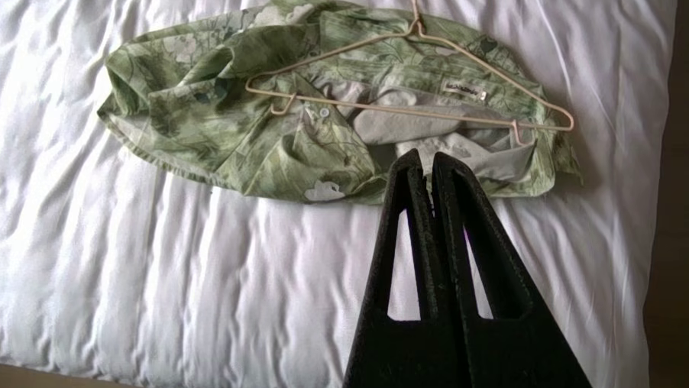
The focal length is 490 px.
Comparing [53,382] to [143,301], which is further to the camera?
[53,382]

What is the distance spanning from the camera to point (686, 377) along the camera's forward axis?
1.071m

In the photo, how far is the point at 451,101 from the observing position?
1.992 ft

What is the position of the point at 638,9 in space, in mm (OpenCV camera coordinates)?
(388, -244, 601)

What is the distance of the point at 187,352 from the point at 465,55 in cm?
52.6

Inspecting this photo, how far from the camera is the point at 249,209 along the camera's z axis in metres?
0.656

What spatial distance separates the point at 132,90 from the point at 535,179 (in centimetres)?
53.3

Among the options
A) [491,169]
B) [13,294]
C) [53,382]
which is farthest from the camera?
[53,382]

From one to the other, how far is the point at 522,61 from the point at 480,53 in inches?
2.28

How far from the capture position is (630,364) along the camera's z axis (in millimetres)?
575

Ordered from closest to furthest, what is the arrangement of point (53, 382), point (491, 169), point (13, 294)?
1. point (491, 169)
2. point (13, 294)
3. point (53, 382)

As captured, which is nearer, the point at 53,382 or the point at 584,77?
the point at 584,77

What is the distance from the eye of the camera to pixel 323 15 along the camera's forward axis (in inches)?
25.20

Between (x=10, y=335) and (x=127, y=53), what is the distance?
0.410 metres

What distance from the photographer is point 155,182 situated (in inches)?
26.56

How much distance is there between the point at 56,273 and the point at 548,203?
651 millimetres

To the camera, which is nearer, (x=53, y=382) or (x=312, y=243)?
(x=312, y=243)

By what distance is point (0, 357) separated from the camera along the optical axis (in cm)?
71.4

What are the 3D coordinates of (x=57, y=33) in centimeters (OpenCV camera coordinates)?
(-40.1, -22.6, 71.9)

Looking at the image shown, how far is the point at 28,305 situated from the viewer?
27.21 inches

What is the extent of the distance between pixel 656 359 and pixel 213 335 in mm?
1038

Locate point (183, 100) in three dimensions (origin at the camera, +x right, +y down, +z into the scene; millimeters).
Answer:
(-200, -118, 631)

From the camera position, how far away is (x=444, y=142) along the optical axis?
23.38 inches
